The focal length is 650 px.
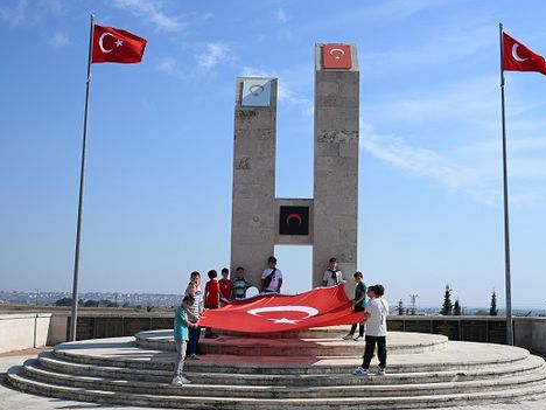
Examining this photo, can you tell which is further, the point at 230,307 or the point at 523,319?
the point at 523,319

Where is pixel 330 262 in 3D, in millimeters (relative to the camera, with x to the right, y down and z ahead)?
(1585, 1567, 17676)

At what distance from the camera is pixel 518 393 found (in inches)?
489

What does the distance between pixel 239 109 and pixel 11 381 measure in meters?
9.71

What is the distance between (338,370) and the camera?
40.7 feet

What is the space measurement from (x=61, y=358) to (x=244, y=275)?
5.75 meters

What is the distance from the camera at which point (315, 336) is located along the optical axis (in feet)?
50.4

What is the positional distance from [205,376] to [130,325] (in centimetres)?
1114

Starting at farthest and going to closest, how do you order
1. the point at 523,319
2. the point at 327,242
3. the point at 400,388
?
the point at 523,319 > the point at 327,242 > the point at 400,388

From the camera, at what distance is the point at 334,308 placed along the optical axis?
572 inches

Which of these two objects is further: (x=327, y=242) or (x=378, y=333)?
(x=327, y=242)

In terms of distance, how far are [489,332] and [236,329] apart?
12.0m

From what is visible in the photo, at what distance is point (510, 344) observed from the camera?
2003 centimetres

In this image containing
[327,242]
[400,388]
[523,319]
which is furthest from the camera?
[523,319]

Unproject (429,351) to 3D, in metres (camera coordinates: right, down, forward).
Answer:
(3.69, 3.42, 15.07)

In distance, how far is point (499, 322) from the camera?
22.4 metres

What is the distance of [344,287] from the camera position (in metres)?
16.8

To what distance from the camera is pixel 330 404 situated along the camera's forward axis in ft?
37.3

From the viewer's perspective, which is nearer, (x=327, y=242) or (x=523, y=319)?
(x=327, y=242)

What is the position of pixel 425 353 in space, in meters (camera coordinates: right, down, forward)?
(3.51, 3.41, 14.79)

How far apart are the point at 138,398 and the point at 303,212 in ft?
28.9

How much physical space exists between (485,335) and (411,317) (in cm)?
270

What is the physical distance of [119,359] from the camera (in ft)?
44.1
